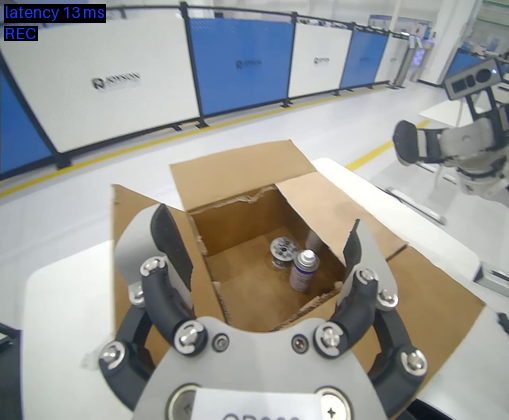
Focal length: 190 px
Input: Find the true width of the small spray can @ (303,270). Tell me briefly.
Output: The small spray can @ (303,270) has a width of 4 cm.
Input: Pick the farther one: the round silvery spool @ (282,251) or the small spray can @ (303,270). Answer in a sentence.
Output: Of the round silvery spool @ (282,251) and the small spray can @ (303,270), the one sitting further away is the round silvery spool.
